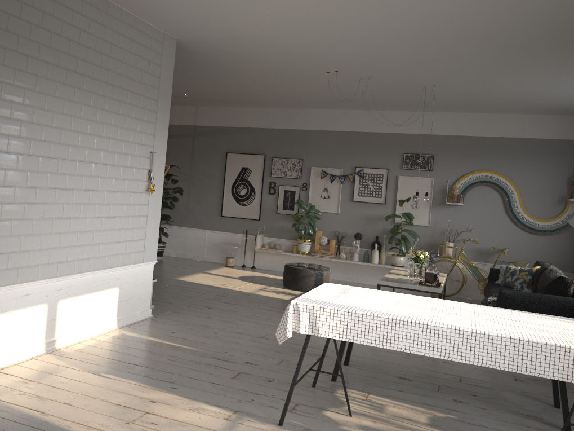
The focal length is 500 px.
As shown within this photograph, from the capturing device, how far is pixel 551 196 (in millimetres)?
7695

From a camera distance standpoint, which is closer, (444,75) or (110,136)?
(110,136)

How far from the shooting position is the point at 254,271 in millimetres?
9022

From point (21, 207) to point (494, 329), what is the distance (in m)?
3.31

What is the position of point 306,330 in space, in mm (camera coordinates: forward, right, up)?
(3062, 119, -689)

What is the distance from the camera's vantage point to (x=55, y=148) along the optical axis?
12.8 feet

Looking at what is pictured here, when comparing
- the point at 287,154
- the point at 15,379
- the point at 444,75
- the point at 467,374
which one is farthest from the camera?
the point at 287,154

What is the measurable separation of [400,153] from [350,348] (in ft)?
15.9

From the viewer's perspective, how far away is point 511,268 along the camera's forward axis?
6.95 m

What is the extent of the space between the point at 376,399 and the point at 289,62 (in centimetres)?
386

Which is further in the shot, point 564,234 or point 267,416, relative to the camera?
point 564,234

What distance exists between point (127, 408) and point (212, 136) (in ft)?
23.0

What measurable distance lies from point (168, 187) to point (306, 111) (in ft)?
10.6

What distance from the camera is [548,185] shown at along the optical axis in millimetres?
7704

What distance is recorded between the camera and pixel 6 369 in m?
3.67

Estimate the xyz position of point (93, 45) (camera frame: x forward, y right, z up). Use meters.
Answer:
(4.17, -1.65, 1.44)

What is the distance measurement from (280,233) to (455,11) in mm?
5878

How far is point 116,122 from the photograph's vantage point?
14.9ft

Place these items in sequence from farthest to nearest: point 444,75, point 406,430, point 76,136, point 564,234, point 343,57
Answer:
point 564,234 > point 444,75 > point 343,57 > point 76,136 > point 406,430

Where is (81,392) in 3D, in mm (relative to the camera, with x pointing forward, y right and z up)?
(3411, -1367, -1173)

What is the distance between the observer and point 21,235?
3.73 meters

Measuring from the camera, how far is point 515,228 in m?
7.88

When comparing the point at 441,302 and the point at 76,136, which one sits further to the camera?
the point at 76,136
